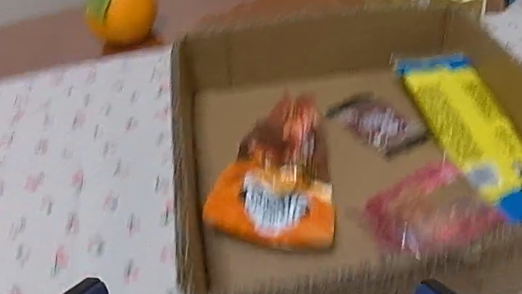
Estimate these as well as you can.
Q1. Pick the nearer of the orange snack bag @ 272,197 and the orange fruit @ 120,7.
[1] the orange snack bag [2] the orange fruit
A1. 1

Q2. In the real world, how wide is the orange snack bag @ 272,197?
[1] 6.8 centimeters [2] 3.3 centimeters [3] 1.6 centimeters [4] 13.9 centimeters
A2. 1

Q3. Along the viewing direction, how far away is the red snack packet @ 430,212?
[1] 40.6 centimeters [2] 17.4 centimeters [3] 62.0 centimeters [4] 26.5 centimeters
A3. 4

